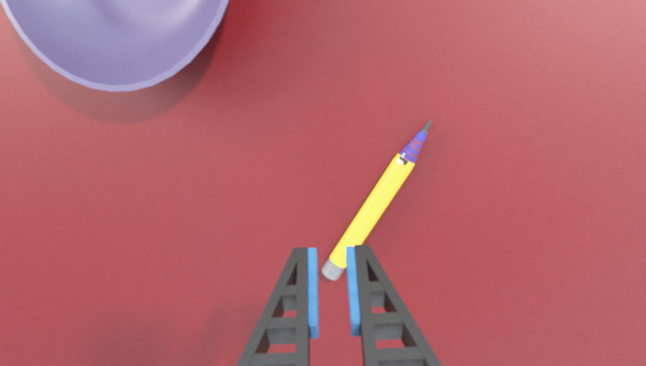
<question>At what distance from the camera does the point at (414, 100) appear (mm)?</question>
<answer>226 millimeters</answer>
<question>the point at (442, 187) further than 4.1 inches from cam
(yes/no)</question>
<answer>yes</answer>
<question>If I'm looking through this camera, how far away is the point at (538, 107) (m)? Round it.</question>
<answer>0.21 meters</answer>
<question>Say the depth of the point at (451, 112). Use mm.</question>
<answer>222 millimeters</answer>
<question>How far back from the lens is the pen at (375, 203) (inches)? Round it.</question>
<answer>9 inches</answer>
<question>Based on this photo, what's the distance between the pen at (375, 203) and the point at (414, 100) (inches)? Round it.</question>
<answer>2 inches</answer>
